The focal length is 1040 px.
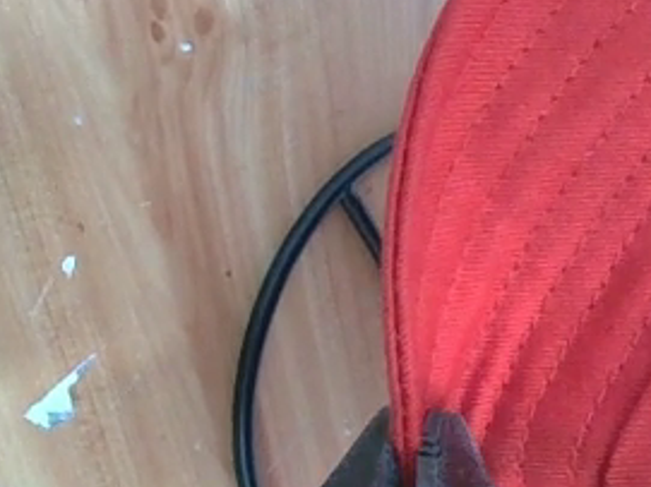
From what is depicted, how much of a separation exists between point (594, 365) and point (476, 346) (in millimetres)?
17

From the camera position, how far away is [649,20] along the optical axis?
0.14 meters

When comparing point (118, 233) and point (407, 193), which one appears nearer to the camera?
point (407, 193)

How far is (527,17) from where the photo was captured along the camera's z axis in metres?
0.15

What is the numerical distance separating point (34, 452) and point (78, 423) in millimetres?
10

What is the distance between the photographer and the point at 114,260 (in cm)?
22.1

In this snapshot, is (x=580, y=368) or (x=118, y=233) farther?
(x=118, y=233)

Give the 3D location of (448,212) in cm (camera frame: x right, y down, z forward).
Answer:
(1.8, -0.4, 14.6)

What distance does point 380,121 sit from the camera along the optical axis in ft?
0.86

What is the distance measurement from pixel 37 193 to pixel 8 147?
0.01m

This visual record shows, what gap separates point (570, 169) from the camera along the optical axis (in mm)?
146

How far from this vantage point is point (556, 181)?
5.76 inches

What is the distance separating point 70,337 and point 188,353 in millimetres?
28

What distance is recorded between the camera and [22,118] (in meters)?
0.21

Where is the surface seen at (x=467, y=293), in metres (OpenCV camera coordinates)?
(0.021, 0.007, 0.147)

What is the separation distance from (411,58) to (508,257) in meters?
0.13

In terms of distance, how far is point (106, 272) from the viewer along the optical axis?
0.723 feet

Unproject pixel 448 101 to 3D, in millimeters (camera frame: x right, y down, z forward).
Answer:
(18, -20, 145)

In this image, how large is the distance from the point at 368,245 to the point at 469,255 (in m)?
0.12

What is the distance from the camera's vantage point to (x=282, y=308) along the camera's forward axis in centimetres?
24.9

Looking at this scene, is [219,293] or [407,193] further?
[219,293]
